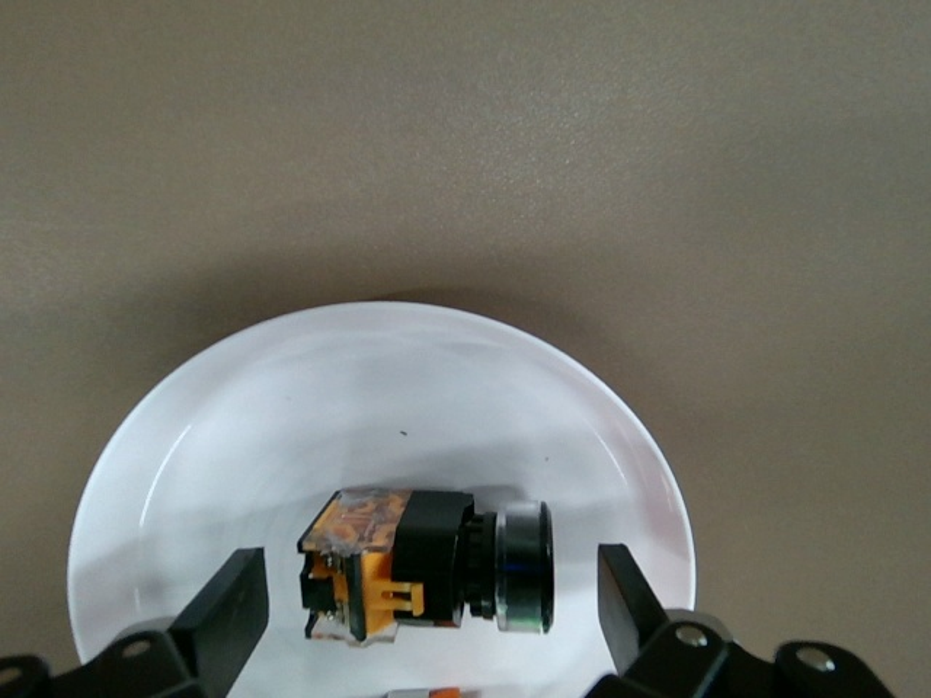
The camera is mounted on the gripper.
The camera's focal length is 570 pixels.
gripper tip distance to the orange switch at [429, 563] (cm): 1.9
